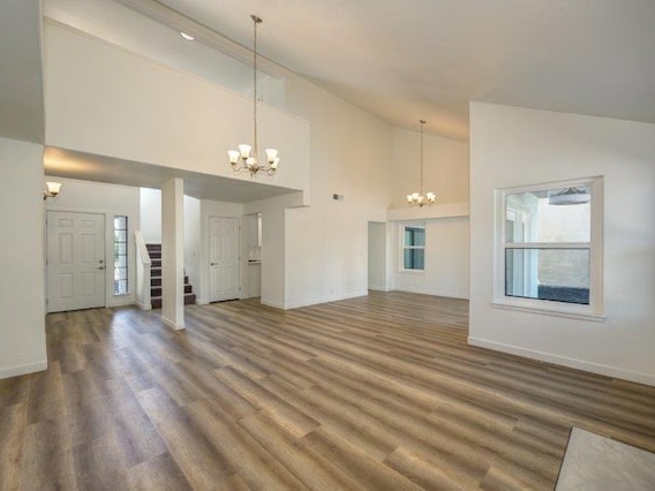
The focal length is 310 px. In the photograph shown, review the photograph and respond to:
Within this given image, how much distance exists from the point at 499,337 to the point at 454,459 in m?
2.48

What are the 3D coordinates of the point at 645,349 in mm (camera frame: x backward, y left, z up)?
(-3081, -3121, -1028)

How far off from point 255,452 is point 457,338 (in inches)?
137

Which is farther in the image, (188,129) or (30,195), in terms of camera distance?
(188,129)

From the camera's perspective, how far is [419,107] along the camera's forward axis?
235 inches

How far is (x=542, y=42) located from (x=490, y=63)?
75cm

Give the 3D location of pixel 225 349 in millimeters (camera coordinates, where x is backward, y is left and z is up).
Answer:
(-4124, 1345, -1376)

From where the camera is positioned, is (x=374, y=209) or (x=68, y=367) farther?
(x=374, y=209)

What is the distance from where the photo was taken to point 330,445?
7.03 feet

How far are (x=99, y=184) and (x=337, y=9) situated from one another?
20.7 ft

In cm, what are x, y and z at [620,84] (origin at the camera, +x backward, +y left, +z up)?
(-251, -235, 129)

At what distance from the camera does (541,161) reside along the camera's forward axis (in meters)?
3.70

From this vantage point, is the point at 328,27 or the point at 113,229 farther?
the point at 113,229

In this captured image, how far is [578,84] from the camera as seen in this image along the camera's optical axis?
9.09 ft

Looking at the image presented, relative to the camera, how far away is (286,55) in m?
5.35

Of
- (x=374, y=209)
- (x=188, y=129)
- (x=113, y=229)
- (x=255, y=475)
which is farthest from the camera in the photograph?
(x=374, y=209)

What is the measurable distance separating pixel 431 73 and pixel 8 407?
548cm

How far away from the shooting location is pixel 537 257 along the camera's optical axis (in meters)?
3.89

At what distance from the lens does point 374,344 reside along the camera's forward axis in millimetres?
4359

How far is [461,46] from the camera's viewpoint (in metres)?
3.02

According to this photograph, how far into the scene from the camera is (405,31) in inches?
123

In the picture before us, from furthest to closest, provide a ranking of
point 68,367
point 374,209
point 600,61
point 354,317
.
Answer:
point 374,209, point 354,317, point 68,367, point 600,61

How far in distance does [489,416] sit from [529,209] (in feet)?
8.60
